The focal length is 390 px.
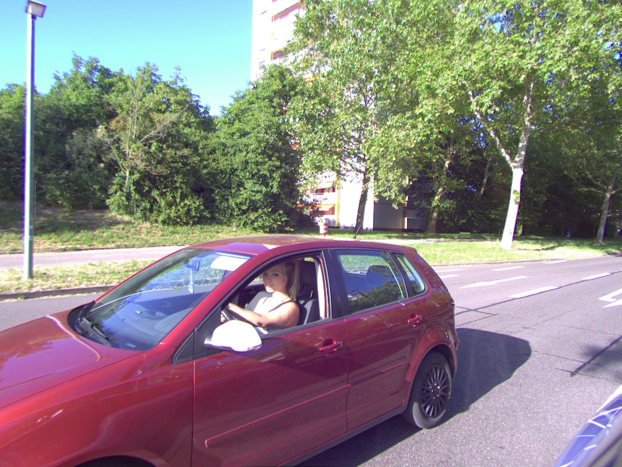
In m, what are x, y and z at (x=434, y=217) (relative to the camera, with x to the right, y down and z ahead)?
(11.30, -1.44, 36.40)

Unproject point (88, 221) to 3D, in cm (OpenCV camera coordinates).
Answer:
(-1022, -54, 1718)

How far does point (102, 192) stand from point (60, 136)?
4.64 m

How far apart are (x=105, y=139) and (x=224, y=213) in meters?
7.22

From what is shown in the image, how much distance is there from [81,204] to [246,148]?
9.41 m

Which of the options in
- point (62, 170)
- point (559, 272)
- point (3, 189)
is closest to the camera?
point (559, 272)

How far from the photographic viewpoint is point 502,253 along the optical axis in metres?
20.3

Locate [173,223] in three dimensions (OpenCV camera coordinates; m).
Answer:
(-7.10, -0.52, 19.54)

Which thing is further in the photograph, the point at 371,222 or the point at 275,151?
the point at 371,222

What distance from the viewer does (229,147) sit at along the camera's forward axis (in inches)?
908

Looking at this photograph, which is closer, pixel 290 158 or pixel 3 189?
pixel 3 189

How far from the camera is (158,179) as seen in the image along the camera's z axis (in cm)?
1986

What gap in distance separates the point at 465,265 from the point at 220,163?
1382cm

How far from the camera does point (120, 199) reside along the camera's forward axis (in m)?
18.2

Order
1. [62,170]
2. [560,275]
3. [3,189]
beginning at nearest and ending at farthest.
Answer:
1. [560,275]
2. [3,189]
3. [62,170]

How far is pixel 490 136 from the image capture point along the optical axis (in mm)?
27801

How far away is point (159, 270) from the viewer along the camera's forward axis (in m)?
2.89

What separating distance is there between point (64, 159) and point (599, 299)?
23.0 metres

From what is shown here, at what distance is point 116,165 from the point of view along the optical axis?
19365 mm

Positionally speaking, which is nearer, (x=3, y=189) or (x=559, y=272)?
(x=559, y=272)

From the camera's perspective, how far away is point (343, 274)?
4.16 m

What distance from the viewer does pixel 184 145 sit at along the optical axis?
75.1 feet

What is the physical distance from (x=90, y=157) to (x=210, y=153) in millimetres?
6259
